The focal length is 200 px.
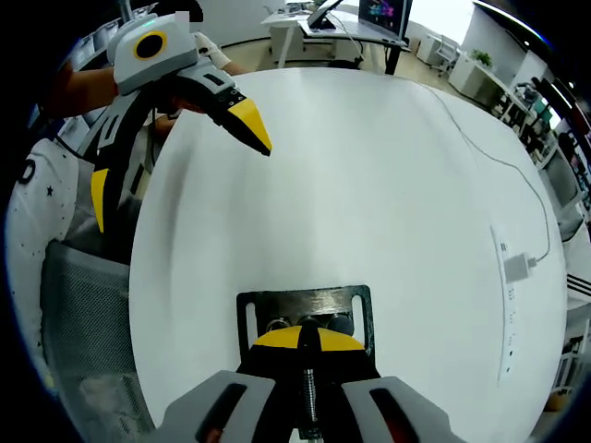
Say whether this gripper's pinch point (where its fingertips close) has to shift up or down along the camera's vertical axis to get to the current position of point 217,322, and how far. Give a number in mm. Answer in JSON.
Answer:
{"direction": "down", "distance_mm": 34}

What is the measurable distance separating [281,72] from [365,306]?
1.648 ft

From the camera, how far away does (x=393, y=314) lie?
18.5 centimetres

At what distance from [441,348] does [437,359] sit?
1.5cm

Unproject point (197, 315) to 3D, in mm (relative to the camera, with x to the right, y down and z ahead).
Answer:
(-120, 91, 183)

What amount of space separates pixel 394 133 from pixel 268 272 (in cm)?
29.2

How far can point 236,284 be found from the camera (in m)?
0.20

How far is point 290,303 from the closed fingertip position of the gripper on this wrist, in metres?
0.03

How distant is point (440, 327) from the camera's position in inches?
6.96

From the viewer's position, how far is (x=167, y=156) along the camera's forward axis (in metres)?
0.26

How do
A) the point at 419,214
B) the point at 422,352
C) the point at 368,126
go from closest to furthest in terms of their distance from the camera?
1. the point at 422,352
2. the point at 419,214
3. the point at 368,126

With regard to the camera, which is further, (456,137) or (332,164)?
(456,137)

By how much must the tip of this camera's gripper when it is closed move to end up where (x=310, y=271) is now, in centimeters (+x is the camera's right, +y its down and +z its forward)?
(0.2, -2.2, 7.6)

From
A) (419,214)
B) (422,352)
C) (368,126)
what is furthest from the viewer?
(368,126)

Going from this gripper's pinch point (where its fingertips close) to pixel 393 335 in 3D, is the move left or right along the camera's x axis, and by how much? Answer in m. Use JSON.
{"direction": "right", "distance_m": 0.093}

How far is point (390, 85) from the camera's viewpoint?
34.0 centimetres

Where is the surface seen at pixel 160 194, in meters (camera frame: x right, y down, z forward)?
(-0.219, -0.060, 0.234)

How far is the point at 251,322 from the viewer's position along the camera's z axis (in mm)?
181

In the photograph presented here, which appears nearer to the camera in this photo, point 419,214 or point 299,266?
point 299,266

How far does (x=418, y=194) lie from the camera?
9.23 inches

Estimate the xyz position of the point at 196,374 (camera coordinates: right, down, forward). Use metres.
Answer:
(-0.126, 0.163, 0.158)

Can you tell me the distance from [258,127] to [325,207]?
4.94 inches

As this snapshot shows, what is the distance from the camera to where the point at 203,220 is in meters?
0.22

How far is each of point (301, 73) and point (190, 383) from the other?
60.0 cm

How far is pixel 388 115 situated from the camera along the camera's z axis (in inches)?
11.44

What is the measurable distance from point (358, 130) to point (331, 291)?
9.82 inches
